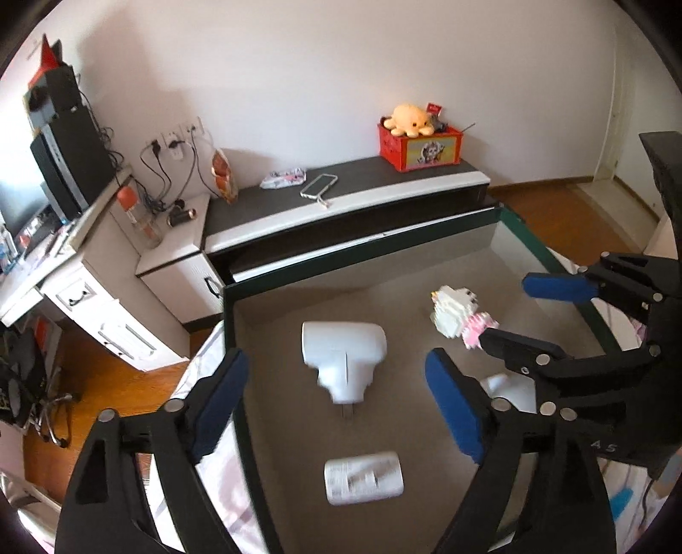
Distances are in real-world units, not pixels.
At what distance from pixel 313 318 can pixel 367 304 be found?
4.9 cm

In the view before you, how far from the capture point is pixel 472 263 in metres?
0.246

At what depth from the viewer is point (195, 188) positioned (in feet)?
3.182

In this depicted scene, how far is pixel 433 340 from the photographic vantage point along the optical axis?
201 mm

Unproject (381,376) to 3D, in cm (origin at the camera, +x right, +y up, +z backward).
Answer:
(3.5, -7.3, -18.8)

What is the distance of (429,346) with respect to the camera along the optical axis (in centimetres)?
19.8

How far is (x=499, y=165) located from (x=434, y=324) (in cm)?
168.2

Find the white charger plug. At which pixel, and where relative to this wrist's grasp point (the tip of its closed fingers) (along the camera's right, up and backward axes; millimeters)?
[343,353], offset (5, -10, -25)

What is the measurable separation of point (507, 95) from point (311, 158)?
120.3cm

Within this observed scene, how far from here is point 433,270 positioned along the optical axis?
246mm

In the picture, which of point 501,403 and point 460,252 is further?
point 460,252

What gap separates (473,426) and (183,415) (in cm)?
9.1

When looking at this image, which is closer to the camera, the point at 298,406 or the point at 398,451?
the point at 398,451

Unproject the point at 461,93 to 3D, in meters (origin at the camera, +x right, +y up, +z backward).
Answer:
(0.626, 0.926, -0.944)

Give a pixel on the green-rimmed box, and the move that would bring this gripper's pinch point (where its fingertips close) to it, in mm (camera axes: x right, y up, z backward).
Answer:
(426, 236), offset (80, 73, -88)

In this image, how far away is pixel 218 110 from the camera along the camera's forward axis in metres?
0.782

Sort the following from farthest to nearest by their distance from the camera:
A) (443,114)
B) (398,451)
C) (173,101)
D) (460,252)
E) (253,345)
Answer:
(443,114) → (173,101) → (460,252) → (253,345) → (398,451)

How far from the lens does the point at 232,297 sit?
19.7 centimetres

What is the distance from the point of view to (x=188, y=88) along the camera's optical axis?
66.8 cm
